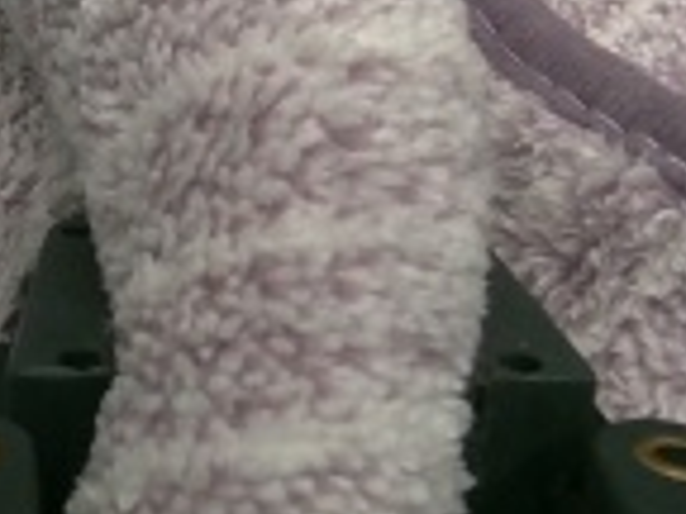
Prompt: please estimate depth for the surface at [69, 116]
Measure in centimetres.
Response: 7.2 centimetres

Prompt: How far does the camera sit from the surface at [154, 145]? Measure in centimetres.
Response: 6.5 centimetres

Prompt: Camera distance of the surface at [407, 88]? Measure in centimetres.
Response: 6.2 centimetres

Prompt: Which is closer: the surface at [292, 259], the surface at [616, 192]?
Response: the surface at [292, 259]

